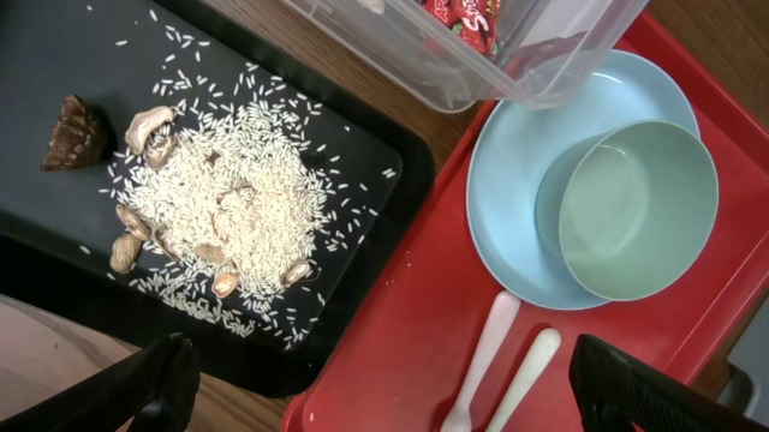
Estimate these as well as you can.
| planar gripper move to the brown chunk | left by 165 mm; up by 22 mm |
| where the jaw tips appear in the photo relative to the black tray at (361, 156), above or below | below |
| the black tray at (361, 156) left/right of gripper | left |
